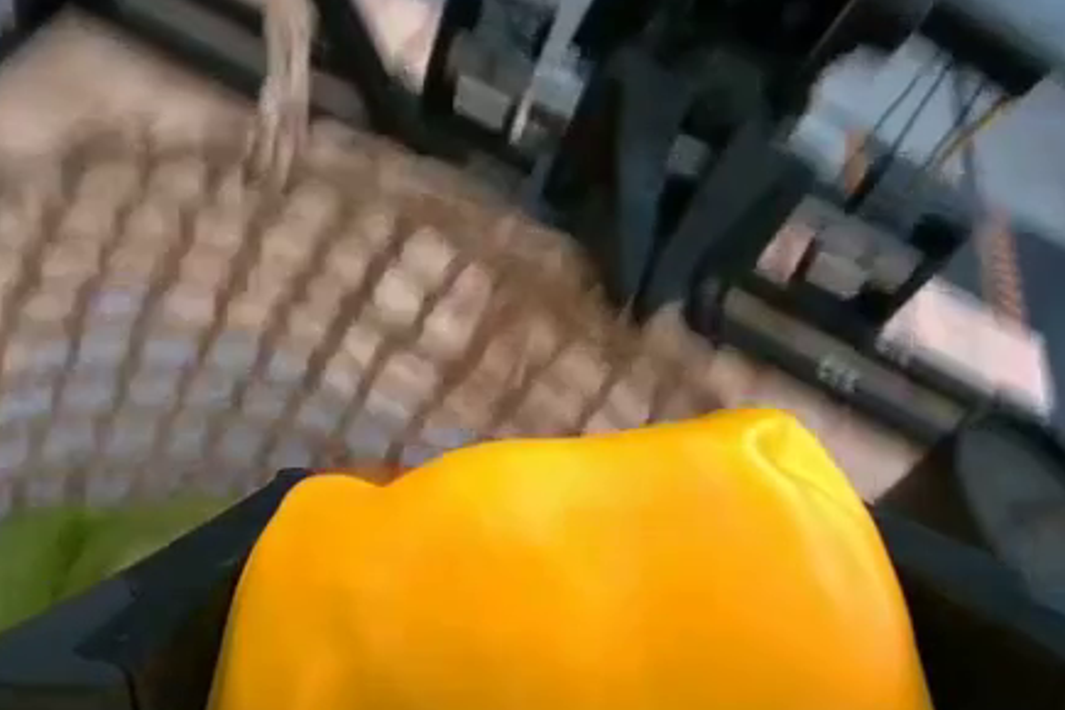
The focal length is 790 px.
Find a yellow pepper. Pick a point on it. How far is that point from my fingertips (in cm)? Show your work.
Where the fingertips would meet: at (553, 503), depth ≈ 10.9 cm
Yellow pepper: at (576, 618), depth ≈ 6.8 cm
Ahead = object depth − fingertip depth = 6.8 − 10.9 = -4.1 cm
Right of the fingertips ≈ -0.2 cm
Down from the fingertips ≈ 0.3 cm
Straight-line distance = √(ahead² + right² + down²) = √((-4.1)² + (-0.2)² + 0.3²) = 4.1 cm
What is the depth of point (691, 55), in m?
0.25
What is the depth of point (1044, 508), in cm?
42.9
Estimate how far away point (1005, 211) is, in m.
2.55
